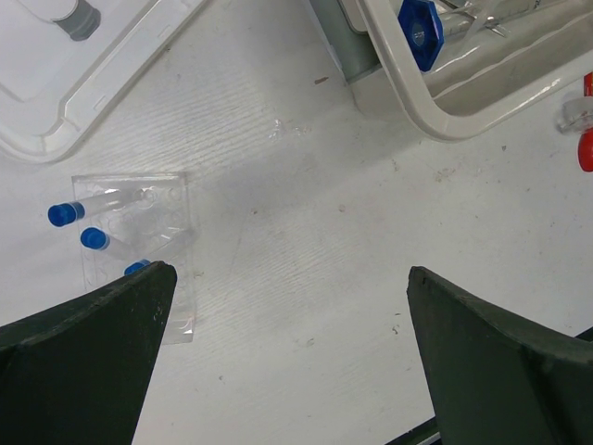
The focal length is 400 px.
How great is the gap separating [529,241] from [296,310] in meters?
0.242

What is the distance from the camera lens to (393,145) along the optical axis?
0.355m

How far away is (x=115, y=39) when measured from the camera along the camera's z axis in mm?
302

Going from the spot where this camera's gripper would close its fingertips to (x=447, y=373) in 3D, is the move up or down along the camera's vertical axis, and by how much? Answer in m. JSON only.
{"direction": "down", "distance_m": 0.022}

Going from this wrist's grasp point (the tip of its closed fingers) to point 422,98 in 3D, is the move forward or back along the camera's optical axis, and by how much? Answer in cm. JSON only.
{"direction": "forward", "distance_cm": 5.5}

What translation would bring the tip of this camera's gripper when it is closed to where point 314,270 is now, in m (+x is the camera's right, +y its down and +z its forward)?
(0.019, 0.024, 0.210)

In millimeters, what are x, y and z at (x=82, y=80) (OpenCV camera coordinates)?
(-162, -107, 304)

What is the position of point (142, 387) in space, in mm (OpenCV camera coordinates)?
(-47, 51, 123)

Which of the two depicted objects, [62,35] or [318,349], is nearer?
[62,35]

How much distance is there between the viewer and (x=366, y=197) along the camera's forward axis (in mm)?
358

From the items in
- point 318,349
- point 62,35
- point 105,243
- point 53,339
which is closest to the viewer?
point 53,339

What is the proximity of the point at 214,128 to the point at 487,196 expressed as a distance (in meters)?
0.259

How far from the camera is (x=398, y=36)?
197 millimetres

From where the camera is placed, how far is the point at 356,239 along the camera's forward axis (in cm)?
36.2

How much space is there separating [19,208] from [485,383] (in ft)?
1.134

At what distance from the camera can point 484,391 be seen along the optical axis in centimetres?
8.5

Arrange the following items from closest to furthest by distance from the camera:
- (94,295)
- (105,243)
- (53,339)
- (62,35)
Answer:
(53,339)
(94,295)
(105,243)
(62,35)

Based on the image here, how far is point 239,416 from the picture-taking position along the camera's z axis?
1.207 ft

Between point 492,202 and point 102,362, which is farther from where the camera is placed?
point 492,202

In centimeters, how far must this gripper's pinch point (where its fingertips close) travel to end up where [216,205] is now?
20.1

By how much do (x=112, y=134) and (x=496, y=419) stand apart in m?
0.319

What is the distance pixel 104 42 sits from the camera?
30.2 cm

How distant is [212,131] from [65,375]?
268mm

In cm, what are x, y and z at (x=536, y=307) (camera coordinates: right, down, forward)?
(24.7, 8.7, 40.5)

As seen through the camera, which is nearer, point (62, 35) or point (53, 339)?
point (53, 339)

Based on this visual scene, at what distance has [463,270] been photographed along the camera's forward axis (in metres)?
0.385

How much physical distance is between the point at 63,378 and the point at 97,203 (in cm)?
26.7
